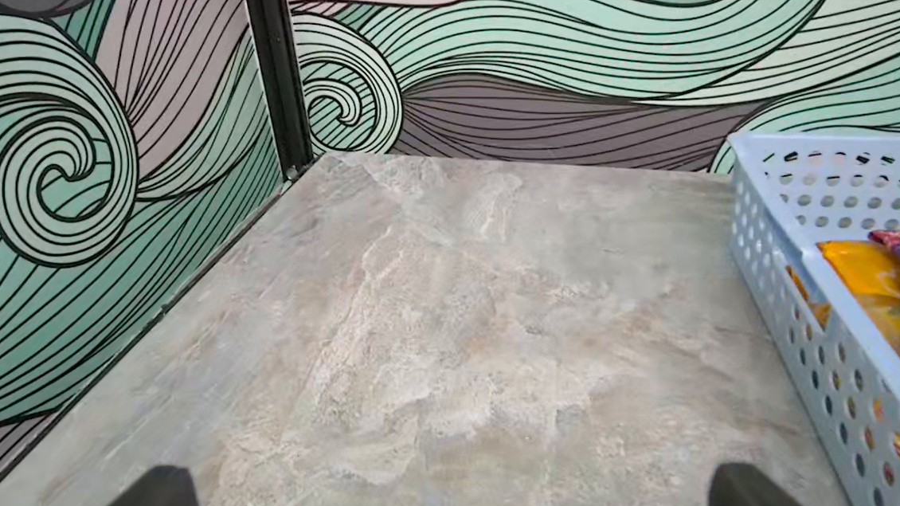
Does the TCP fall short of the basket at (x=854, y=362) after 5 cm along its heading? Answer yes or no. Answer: yes
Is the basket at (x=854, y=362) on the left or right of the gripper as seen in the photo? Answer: right
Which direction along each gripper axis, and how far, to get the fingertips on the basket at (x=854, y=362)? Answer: right by 17.3 cm; down by 7.8 cm; forward by 10.9 cm
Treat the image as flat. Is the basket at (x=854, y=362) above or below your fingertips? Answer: above
